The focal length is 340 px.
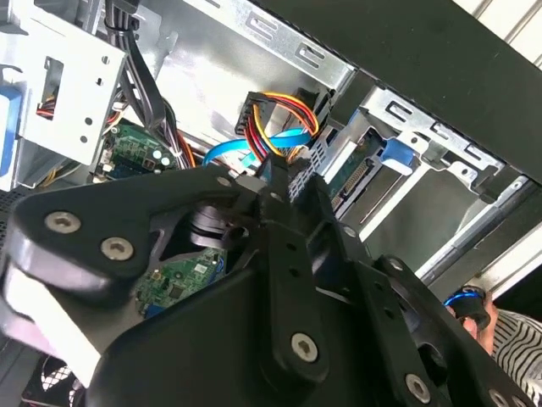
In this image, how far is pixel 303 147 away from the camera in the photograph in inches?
9.66

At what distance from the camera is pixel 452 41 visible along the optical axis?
0.13 m

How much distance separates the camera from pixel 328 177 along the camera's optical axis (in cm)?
19.1

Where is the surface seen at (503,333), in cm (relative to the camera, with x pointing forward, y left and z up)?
(63.2, -44.5, -25.0)

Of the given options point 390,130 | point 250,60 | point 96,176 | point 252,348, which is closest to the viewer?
point 252,348

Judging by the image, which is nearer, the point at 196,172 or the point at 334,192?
the point at 196,172

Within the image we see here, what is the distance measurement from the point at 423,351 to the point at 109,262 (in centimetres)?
8.9

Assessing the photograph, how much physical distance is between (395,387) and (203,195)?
6.8 cm

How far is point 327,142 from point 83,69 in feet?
0.45

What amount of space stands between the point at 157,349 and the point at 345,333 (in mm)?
45

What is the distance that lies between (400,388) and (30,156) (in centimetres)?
20.2

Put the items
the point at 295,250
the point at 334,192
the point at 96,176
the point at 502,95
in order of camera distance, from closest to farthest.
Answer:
the point at 295,250, the point at 502,95, the point at 334,192, the point at 96,176

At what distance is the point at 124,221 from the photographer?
76mm

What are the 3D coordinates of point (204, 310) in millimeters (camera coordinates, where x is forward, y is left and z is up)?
(69, 13, -22)

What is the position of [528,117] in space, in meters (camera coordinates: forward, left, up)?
(0.145, -0.113, 0.037)

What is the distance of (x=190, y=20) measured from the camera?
276 mm

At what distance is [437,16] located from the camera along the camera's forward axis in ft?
0.41

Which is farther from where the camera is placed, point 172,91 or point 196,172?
point 172,91

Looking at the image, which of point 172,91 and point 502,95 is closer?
point 502,95

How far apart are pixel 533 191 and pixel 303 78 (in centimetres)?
19.6

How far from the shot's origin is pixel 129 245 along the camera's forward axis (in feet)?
0.23

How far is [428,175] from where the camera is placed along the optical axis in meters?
0.26

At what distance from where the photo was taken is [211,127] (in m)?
0.33
